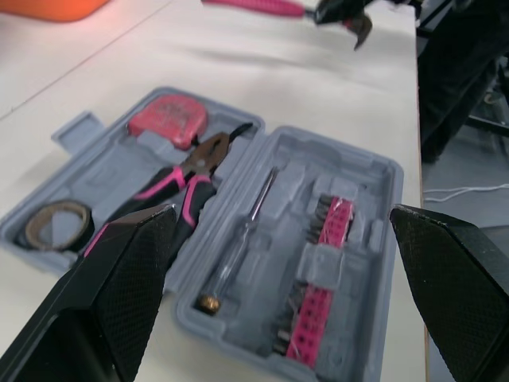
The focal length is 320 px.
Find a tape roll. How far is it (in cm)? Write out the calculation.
Position in the image: (43, 218)
Edge pixels: (25, 226), (93, 226)
Span in the image = 93 - 25 = 68 px
Actual span ≈ 4.4 cm
Depth = focal length * actual span / span in the image = 320 * 4.4 / 68 = 20.7 cm
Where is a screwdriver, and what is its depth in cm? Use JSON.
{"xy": [209, 302], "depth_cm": 18.8}
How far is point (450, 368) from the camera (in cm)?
7.1
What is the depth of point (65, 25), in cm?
42.4
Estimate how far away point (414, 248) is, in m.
0.09
